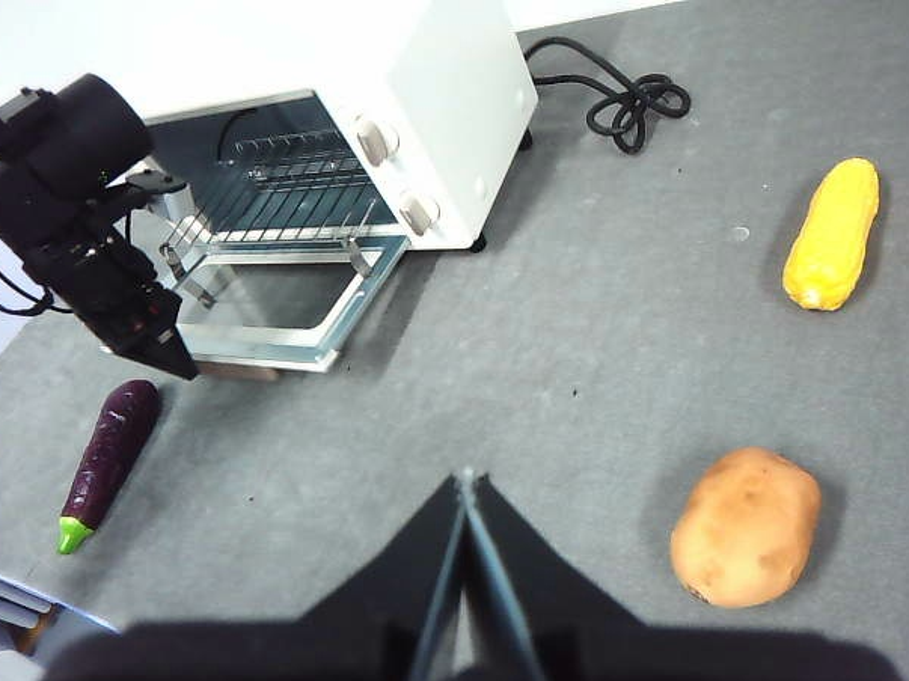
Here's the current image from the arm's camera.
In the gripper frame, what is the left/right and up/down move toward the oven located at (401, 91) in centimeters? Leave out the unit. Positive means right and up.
-4.9, 7.5

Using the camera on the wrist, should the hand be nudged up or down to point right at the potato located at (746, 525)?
down

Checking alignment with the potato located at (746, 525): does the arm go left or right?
right

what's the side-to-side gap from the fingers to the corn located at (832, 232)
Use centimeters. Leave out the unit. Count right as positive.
23.7

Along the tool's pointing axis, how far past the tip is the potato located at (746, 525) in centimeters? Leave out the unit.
17.3

